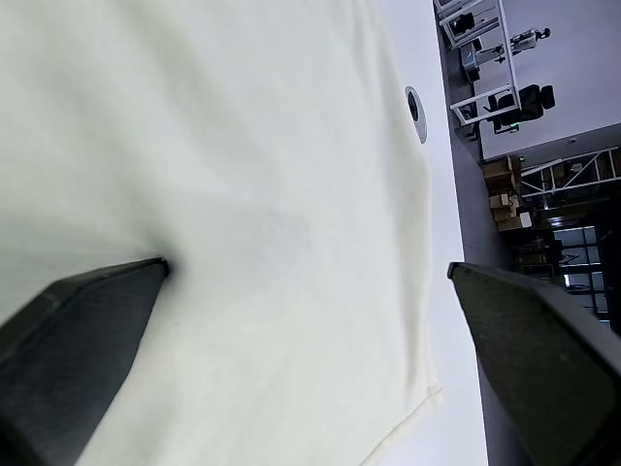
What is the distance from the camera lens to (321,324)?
144mm

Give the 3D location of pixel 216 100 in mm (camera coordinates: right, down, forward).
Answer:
(-33, -53, 106)

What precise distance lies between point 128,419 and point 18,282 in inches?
1.78

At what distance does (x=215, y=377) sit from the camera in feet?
0.327

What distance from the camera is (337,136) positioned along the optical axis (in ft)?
0.577

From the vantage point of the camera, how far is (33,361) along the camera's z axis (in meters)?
0.046

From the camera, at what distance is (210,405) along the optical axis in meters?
0.097

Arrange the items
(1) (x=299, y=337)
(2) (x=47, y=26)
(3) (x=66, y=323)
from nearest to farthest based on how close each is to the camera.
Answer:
(3) (x=66, y=323) < (2) (x=47, y=26) < (1) (x=299, y=337)

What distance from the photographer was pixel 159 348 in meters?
0.089

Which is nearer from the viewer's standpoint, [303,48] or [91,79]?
[91,79]

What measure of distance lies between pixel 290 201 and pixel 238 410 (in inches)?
3.35

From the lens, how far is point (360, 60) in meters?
0.214

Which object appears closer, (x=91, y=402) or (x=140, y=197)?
(x=91, y=402)

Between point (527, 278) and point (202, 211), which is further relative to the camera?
point (202, 211)

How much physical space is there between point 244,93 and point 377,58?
167 millimetres

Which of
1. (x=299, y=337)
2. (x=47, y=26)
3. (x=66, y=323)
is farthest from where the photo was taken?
(x=299, y=337)

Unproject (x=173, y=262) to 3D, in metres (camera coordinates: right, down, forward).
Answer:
(-0.042, 0.005, 0.092)

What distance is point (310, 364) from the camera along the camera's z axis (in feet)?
0.440

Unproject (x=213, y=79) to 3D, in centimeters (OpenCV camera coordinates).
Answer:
(-3.4, -6.1, 10.6)

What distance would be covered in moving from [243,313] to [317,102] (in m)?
0.121

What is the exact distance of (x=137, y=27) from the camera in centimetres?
8.9

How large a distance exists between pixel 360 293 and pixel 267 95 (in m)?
0.117
